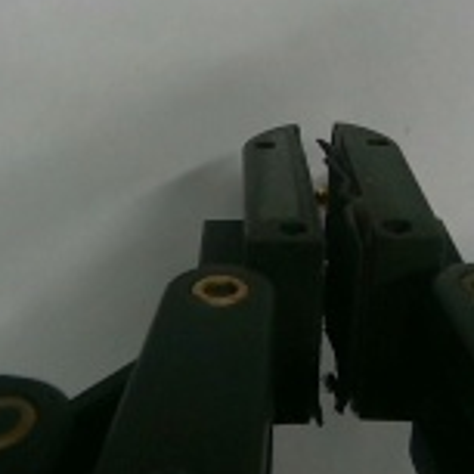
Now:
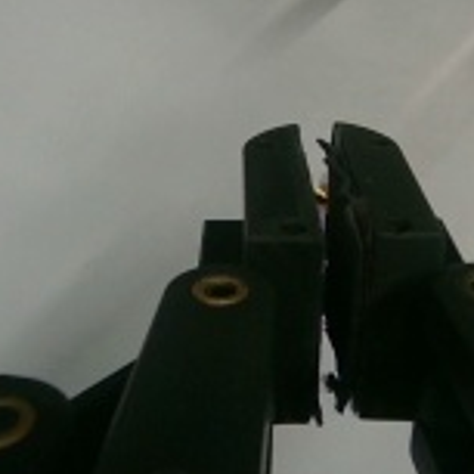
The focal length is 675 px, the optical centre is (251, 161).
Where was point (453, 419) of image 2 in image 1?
on the gripper
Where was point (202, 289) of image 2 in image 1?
on the gripper
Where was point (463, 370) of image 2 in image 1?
on the gripper
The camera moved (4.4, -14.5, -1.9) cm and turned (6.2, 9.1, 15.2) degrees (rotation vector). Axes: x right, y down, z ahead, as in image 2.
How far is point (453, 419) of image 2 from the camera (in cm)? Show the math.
Same point in image 1: it moves with the camera, so can't triangulate
Depth by eye: about 7.2 cm
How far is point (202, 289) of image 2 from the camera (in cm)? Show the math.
Same point in image 1: it moves with the camera, so can't triangulate
Depth by eye: about 7.4 cm
